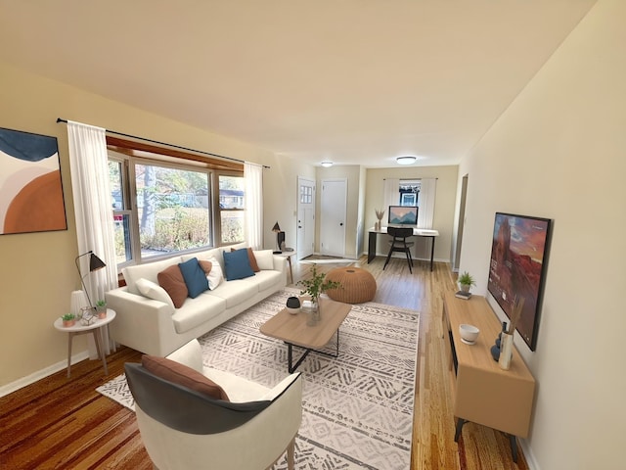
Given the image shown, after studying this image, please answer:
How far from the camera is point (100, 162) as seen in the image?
7.68ft

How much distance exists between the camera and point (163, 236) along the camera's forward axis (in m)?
3.34

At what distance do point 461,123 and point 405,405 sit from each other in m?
2.89

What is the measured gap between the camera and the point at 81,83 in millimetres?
2102

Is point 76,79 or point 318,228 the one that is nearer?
point 76,79

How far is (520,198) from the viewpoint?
188 centimetres

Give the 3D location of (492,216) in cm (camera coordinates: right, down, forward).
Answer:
(183, -18, 258)

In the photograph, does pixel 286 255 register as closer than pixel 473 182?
No

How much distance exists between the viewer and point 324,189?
265 inches

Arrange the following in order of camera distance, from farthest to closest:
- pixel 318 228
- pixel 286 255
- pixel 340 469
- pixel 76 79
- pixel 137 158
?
pixel 318 228, pixel 286 255, pixel 137 158, pixel 76 79, pixel 340 469

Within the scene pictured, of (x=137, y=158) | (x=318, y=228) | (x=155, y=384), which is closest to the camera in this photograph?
(x=155, y=384)

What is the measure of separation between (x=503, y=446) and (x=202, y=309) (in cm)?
257

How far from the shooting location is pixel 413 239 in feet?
21.0

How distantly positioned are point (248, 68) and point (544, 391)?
2660mm

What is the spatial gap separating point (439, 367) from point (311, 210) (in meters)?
4.86

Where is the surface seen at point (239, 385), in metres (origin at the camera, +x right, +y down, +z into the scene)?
(-0.45, 0.91, 1.53)

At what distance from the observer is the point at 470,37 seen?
139 cm

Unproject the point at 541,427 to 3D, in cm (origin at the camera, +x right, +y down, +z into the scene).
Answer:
(125, 105, 139)

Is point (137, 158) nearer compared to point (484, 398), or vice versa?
point (484, 398)

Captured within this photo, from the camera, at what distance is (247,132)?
3.48 m

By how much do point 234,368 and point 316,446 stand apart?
3.38 feet

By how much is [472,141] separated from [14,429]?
5376mm

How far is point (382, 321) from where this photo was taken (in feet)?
10.5
